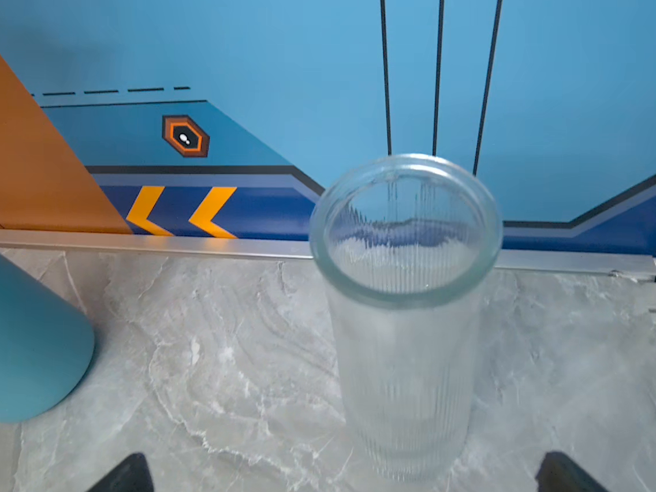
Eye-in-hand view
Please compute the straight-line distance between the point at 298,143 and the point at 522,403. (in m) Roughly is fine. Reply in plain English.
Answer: The direct distance between the point at 298,143 and the point at 522,403 works out to 0.27 m.
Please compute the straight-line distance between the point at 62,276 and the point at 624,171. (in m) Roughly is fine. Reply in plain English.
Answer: The direct distance between the point at 62,276 and the point at 624,171 works out to 0.55 m.
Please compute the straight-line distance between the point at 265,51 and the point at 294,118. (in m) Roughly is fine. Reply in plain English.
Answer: The direct distance between the point at 265,51 and the point at 294,118 works out to 0.05 m.
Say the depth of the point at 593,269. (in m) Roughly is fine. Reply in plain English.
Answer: The distance from the camera to the point at 593,269 is 0.34 m.
